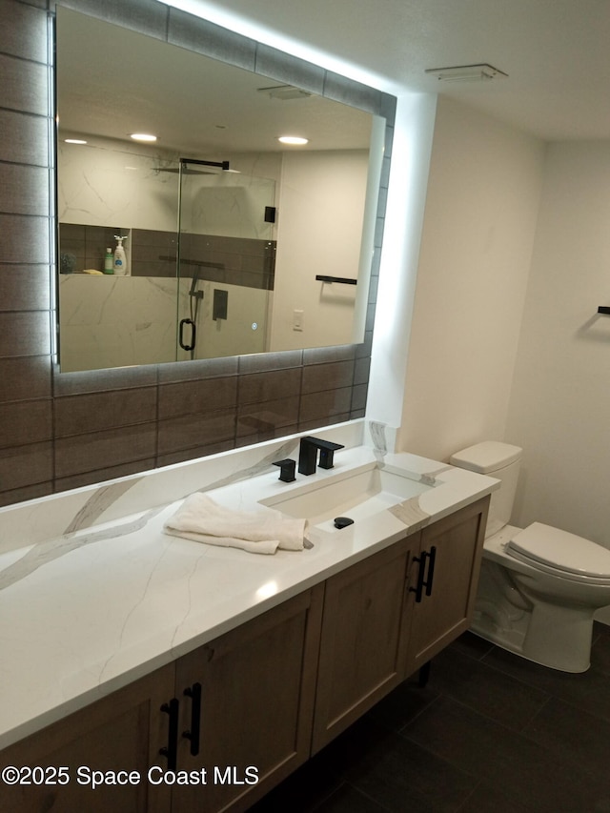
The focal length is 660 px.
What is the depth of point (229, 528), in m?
1.807
